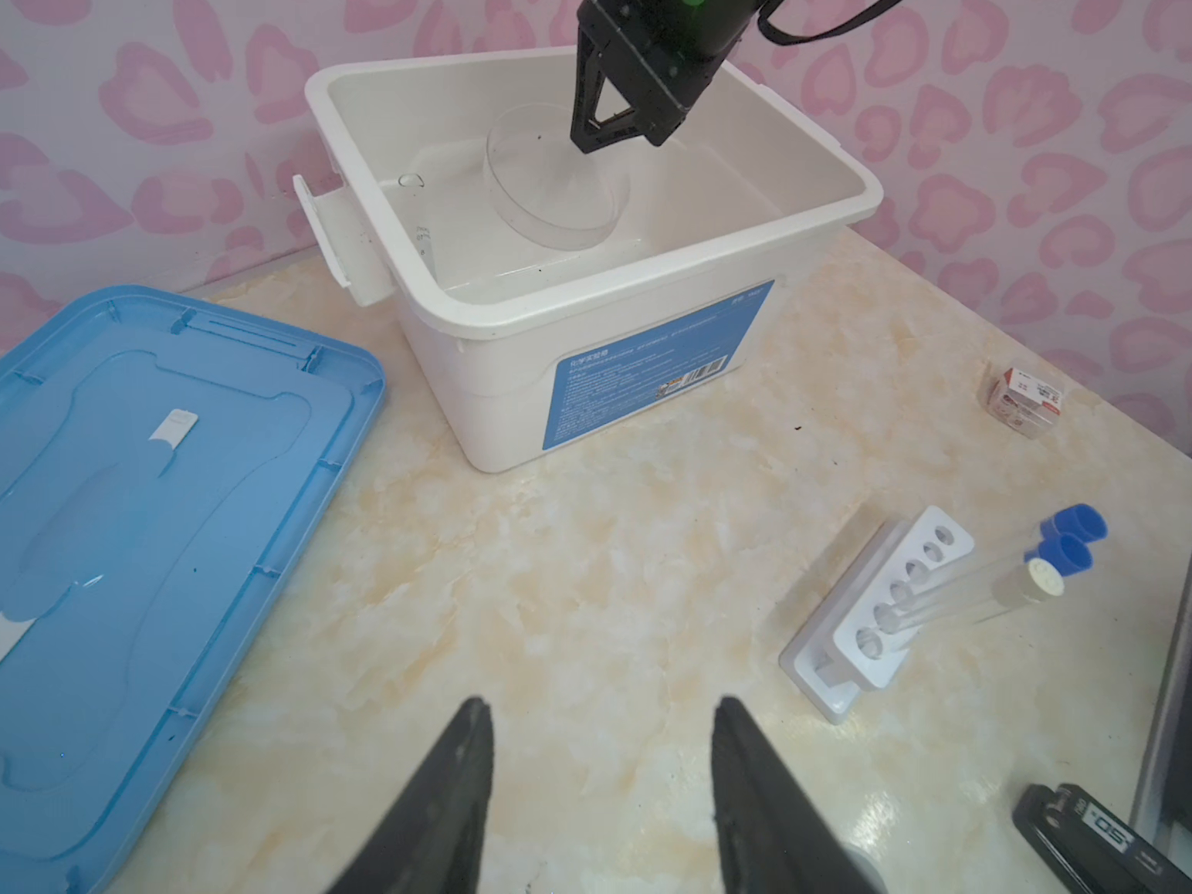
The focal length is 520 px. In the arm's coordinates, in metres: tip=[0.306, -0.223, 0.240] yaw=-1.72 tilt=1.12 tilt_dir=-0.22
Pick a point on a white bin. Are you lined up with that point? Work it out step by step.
White bin: pixel (567, 355)
Where the gripper would land if lowered straight down: (526, 811)
Offset right in the picture ≈ 0.003 m
Offset up in the picture ≈ 0.196 m
Picture right, in the arm's axes = (cos(yaw), sin(yaw)) = (cos(-1.72), sin(-1.72)) = (-0.149, -0.989)
Picture up, in the arm's axes = (-sin(yaw), cos(yaw)) = (0.989, -0.149)
Move = offset right × picture right + offset up × picture up = 0.003 × (-0.149, -0.989) + 0.196 × (0.989, -0.149) = (0.193, -0.032) m
Goal = tip + move = (0.306, -0.223) + (0.193, -0.032) = (0.499, -0.255) m
Distance to move = √(0.193² + (-0.032)²) = 0.196 m
Lined up (within 0.02 m)? 0.196 ≥ 0.02, so no
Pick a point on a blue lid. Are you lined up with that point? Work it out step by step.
Blue lid: pixel (104, 499)
Where the gripper would land if lowered straight down: (526, 811)
Offset right in the picture ≈ -0.275 m
Offset up in the picture ≈ 0.151 m
Picture right, in the arm's axes = (cos(yaw), sin(yaw)) = (cos(-1.72), sin(-1.72)) = (-0.149, -0.989)
Picture up, in the arm's axes = (-sin(yaw), cos(yaw)) = (0.989, -0.149)
Move = offset right × picture right + offset up × picture up = -0.275 × (-0.149, -0.989) + 0.151 × (0.989, -0.149) = (0.190, 0.249) m
Goal = tip + move = (0.306, -0.223) + (0.190, 0.249) = (0.496, 0.026) m
Distance to move = √(0.190² + 0.249²) = 0.313 m
Lined up (within 0.02 m)? 0.313 ≥ 0.02, so no
